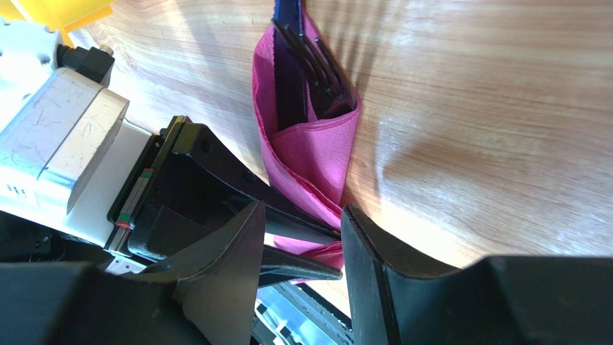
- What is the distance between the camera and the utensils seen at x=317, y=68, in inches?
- Somewhere near 4.6 in.
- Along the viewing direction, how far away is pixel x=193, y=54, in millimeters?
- That's 198 mm.
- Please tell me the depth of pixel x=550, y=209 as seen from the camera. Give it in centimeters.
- The depth is 9.3 cm.
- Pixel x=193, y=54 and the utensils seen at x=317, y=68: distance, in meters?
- Close to 0.117 m.
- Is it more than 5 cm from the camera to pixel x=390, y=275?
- yes
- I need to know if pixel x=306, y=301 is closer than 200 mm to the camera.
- no
